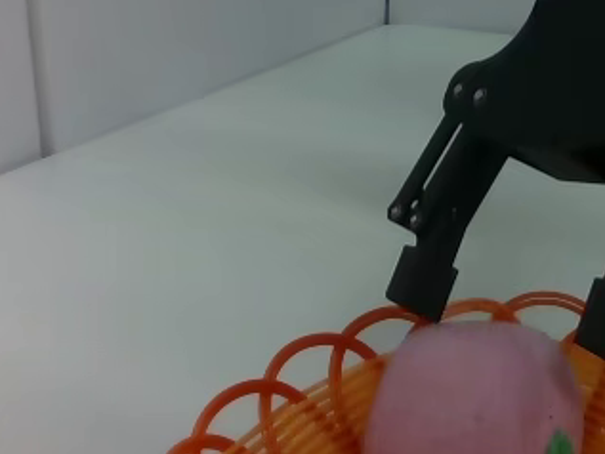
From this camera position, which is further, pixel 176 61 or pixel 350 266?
pixel 176 61

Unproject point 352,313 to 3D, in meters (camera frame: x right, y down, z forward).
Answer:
(0.019, 0.034, 0.449)

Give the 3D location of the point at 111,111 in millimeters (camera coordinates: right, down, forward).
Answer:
(-105, -64, 653)

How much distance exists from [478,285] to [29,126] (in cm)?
25.9

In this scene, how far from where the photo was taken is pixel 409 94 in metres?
0.735

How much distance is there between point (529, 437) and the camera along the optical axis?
29.4cm

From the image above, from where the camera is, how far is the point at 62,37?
0.610 meters

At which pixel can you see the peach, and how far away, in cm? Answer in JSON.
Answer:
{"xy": [474, 433], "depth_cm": 29.0}

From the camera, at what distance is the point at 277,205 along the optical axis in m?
0.560

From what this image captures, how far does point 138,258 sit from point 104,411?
0.406 ft

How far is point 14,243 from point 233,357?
0.482ft

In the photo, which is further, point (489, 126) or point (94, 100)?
point (94, 100)

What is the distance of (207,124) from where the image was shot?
0.677 metres

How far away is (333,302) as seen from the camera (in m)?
0.459

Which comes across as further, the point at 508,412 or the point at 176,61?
the point at 176,61

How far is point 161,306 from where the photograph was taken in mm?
460

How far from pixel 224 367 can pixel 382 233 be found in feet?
0.450

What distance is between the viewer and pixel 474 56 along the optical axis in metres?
0.824
